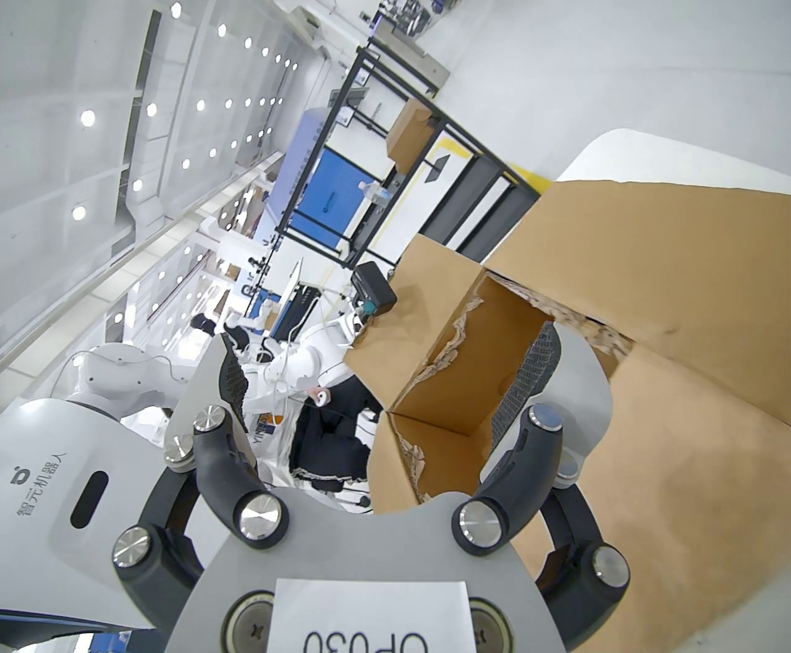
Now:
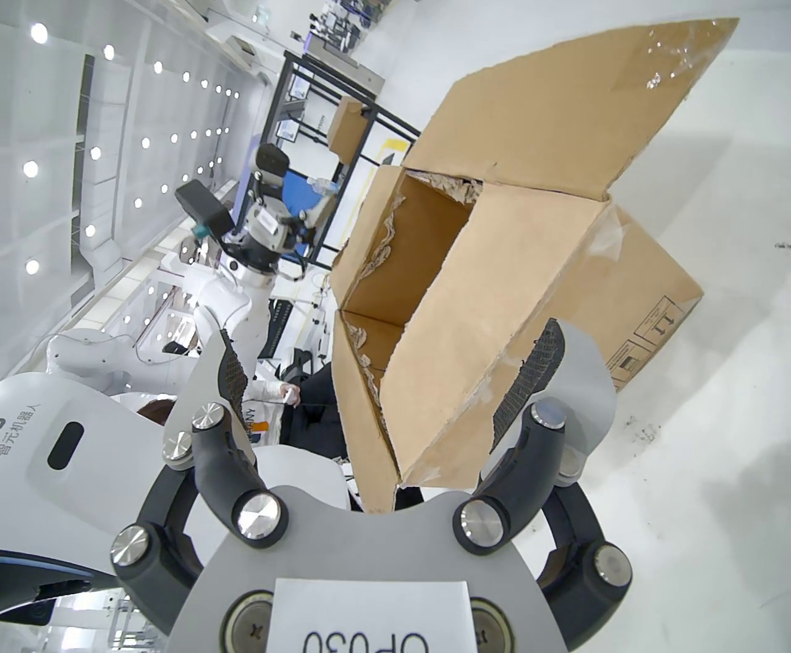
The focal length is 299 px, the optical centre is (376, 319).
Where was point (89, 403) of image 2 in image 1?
[116, 445]
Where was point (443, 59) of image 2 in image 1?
[518, 62]
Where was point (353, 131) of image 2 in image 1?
[416, 140]
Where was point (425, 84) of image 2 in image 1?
[493, 86]
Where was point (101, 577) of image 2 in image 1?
[113, 627]
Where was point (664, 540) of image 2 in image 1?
out of view
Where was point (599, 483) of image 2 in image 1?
out of view
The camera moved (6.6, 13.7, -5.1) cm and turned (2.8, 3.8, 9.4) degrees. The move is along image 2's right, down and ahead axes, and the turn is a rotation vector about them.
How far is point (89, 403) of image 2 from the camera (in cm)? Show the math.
Same point in image 1: (116, 445)
Lens distortion: small
Without the rotation = (116, 445) rotated by (-2.8, -3.8, -9.4) degrees = (100, 518)
Parallax in y = 518 - 403 = 115 px
Pixels from centre = 518 - 319 = 199 px
Depth = (focal length * move down - pixels from centre * move ahead) / parallax = (299 * 13.7 - 199 * (-5.1)) / 115 = (4096.3 - (-1014.9)) / 115 = 5111.2 / 115 = 44.4 cm
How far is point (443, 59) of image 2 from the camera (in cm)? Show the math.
Same point in image 1: (518, 62)
Lens distortion: too large to triangulate
Depth by eye: about 237.2 cm
